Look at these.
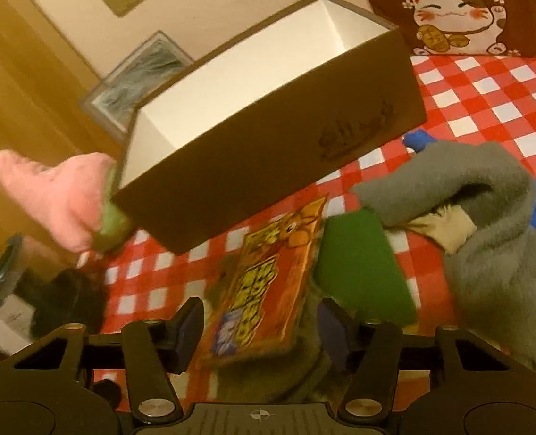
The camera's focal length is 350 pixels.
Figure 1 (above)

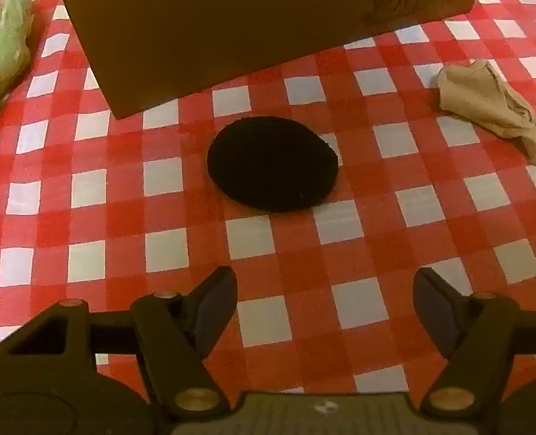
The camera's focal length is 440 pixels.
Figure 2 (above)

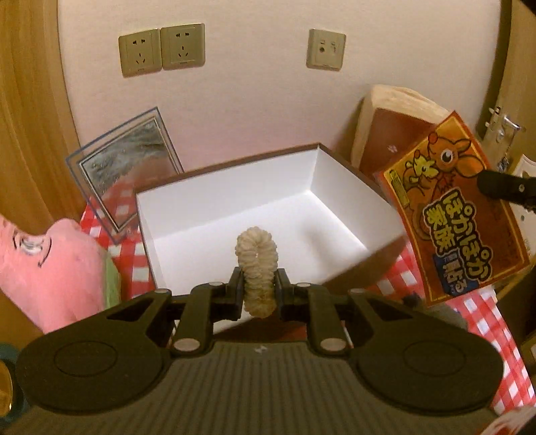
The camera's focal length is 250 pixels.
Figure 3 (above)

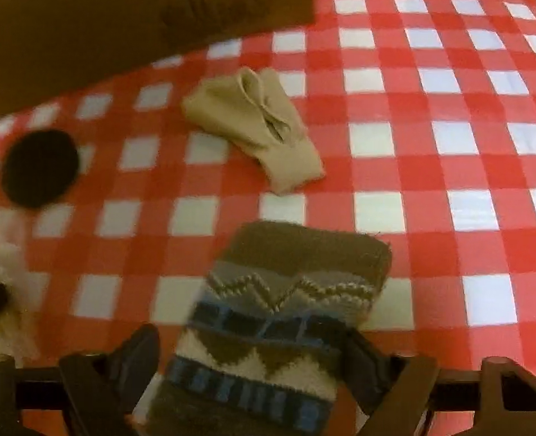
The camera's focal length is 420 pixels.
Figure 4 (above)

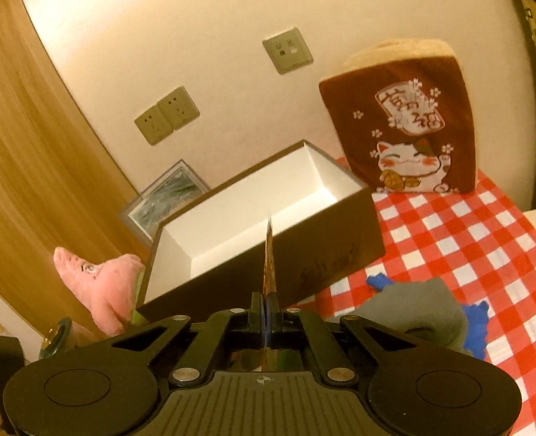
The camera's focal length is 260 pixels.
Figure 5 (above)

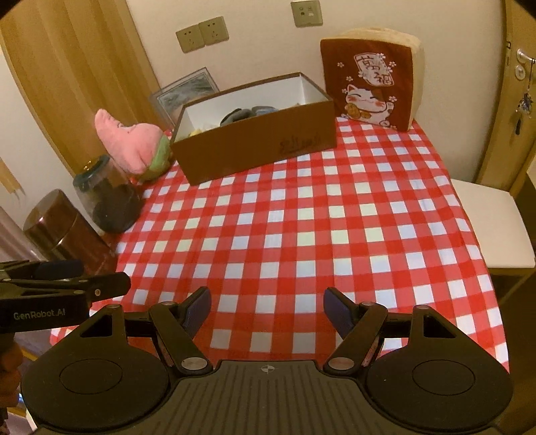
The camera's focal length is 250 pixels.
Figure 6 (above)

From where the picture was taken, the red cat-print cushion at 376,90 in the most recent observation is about 48.3 cm away.
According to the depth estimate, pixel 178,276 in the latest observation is 39.7 cm from the camera.
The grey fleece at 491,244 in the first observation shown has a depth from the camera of 20.3 cm.
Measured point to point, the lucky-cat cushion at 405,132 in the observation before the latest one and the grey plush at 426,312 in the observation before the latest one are 26.9 cm apart.
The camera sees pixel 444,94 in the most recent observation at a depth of 63.1 cm.
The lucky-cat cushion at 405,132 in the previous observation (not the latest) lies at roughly 34.6 cm from the camera.
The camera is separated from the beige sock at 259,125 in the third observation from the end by 25.7 cm.
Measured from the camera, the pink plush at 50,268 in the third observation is 19.6 cm away.
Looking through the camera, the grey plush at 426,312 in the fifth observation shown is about 19.6 cm away.
